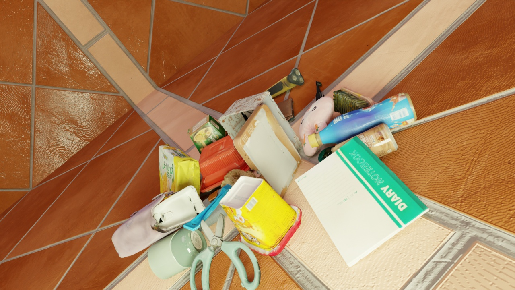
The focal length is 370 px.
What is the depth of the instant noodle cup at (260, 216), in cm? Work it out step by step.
Opposite edges: (228, 190), (289, 240)
True span parallel to the image plane ≈ 15.1 cm
Span in pixels = √((289 - 228)² + (240 - 190)²) = 79 px
Distance from the camera = focal length · true span / span in pixels = 370 · 15.1 / 79 = 70.7 cm
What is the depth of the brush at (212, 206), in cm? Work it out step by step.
Opposite edges: (184, 228), (249, 171)
True span parallel to the image plane ≈ 19.3 cm
Span in pixels = √((249 - 184)² + (228 - 171)²) = 86 px
Distance from the camera = focal length · true span / span in pixels = 370 · 19.3 / 86 = 83.0 cm
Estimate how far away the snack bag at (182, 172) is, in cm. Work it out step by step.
Opposite edges: (167, 145), (167, 192)
True span parallel to the image plane ≈ 13.2 cm
Span in pixels = 192 - 145 = 47 px
Distance from the camera = focal length · true span / span in pixels = 370 · 13.2 / 47 = 103.9 cm
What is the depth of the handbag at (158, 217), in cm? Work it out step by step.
Opposite edges: (113, 245), (198, 194)
True span parallel to the image plane ≈ 23.4 cm
Span in pixels = √((198 - 113)² + (245 - 194)²) = 99 px
Distance from the camera = focal length · true span / span in pixels = 370 · 23.4 / 99 = 87.5 cm
